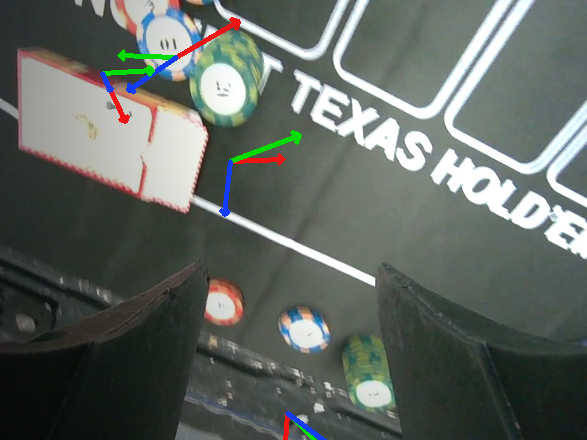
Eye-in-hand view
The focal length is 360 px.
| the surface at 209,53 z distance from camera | 20.5 cm. |
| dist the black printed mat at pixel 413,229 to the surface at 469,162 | 5.9 cm. |
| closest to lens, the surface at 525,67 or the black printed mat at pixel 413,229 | The surface at 525,67. |
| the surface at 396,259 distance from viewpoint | 27.7 cm. |
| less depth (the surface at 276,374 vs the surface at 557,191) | The surface at 557,191. |
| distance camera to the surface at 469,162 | 23.5 cm. |
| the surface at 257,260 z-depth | 29.3 cm. |
